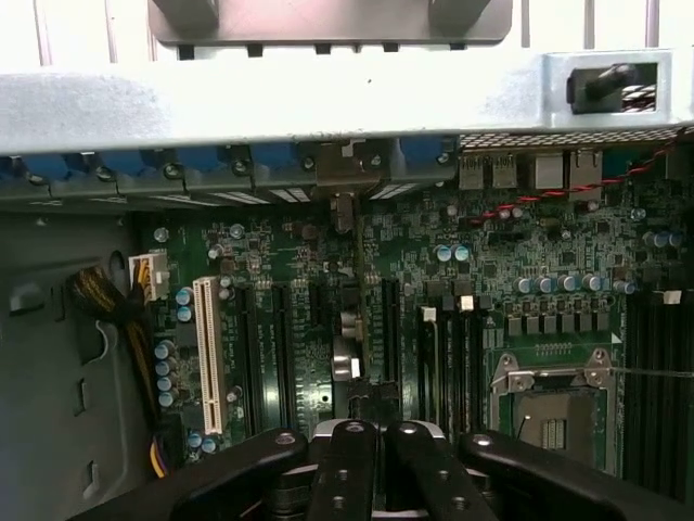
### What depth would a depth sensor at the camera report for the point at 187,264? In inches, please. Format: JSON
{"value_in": 9.3}

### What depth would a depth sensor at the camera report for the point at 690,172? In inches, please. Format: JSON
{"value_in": 8.7}

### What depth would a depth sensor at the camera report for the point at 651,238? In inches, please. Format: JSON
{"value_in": 9.4}

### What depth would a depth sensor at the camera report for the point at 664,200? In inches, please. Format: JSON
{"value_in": 9.6}

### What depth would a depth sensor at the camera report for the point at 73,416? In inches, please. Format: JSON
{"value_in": 7.0}

